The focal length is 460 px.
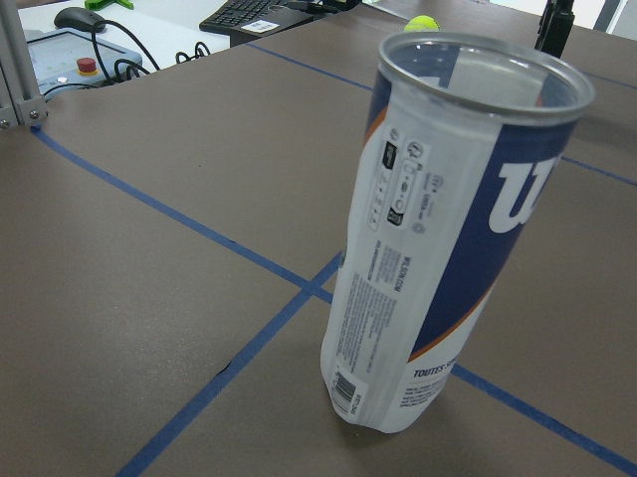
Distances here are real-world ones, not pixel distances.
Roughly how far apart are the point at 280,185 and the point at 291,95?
221 millimetres

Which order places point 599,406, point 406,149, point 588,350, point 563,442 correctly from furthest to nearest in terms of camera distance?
point 588,350 → point 599,406 → point 563,442 → point 406,149

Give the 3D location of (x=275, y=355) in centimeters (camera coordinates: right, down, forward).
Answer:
(-2.9, 7.8, 31.3)

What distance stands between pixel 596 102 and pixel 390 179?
2.451 feet

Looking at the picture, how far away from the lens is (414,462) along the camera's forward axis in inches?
10.56

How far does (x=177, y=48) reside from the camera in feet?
3.31

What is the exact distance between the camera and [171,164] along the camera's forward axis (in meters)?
0.47

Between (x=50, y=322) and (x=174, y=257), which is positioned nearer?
(x=50, y=322)

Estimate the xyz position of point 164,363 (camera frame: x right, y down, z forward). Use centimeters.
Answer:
(-10.0, 8.0, 29.9)

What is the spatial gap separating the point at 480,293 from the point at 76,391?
239mm

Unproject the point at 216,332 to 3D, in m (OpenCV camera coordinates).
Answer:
(-0.071, 0.064, 0.322)

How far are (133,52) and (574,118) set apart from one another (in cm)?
90.5

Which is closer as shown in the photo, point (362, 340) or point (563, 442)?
point (362, 340)

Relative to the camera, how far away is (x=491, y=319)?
1.183ft

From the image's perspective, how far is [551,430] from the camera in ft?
0.96

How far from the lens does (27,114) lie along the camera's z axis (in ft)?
1.60

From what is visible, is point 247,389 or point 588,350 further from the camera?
point 588,350

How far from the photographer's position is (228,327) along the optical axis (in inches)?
12.84

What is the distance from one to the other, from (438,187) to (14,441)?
261mm

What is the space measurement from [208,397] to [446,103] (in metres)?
0.23

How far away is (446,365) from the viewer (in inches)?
9.22

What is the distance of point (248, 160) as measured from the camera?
0.50 m

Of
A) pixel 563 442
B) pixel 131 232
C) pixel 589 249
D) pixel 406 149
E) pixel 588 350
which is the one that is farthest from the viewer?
pixel 589 249
